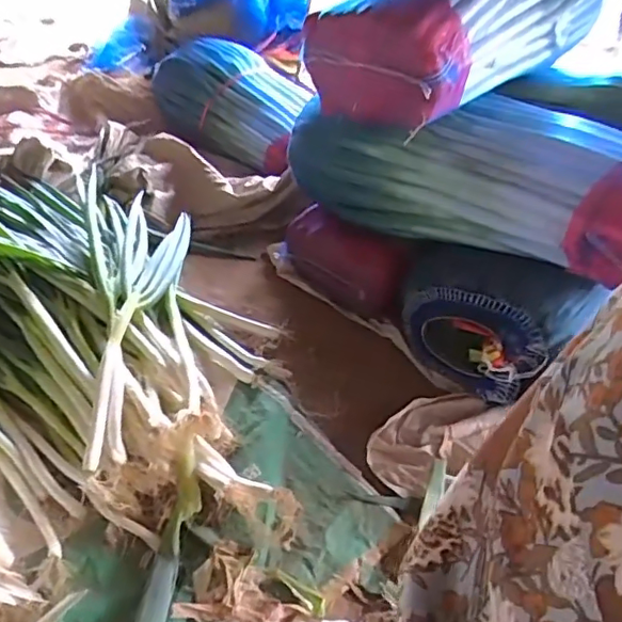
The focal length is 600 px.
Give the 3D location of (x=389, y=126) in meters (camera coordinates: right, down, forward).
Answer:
(0.132, -0.309, 1.008)

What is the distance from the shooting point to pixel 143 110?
6.123ft

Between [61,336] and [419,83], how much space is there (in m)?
0.717

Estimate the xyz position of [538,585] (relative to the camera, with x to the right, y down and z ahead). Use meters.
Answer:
(0.084, 0.101, 0.222)

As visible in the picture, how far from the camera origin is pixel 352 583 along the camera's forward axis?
2.659ft

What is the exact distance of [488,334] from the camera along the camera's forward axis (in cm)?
99.4

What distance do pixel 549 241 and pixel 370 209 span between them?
1.022 ft

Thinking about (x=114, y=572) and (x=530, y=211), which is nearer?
(x=114, y=572)

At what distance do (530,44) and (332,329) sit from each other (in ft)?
2.074

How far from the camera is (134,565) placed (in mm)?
801

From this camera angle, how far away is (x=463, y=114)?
1034 millimetres

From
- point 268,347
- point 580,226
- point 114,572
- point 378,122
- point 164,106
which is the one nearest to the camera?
point 114,572

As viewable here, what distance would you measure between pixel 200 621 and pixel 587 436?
694mm

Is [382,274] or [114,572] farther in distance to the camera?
[382,274]

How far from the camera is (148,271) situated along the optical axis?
3.778ft

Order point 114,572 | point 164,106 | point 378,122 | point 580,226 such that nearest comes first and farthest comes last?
1. point 114,572
2. point 580,226
3. point 378,122
4. point 164,106

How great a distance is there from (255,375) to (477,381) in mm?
393

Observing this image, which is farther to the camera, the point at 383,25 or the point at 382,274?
the point at 382,274

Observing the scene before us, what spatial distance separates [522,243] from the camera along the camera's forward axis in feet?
3.277

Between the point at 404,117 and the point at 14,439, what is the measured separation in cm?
80.5

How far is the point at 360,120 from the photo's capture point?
3.405ft

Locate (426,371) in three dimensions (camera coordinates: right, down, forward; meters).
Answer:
(0.215, 0.114, 1.124)

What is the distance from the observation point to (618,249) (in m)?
0.889
